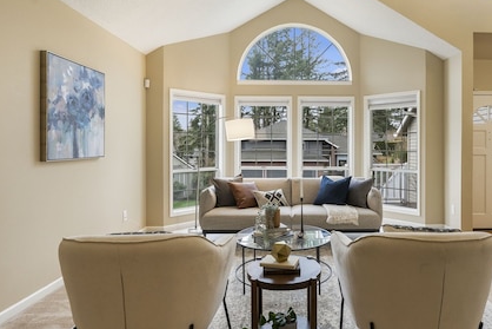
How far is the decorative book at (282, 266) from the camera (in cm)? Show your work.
Edge pixels: (259, 263), (299, 263)
Actual size ≈ 22.7 cm
Apparent size = 299 − 259 = 40 px
Focal length ≈ 370 px
Depth = focal length × actual size ÷ apparent size = 370 × 22.7 ÷ 40 = 210.0 cm
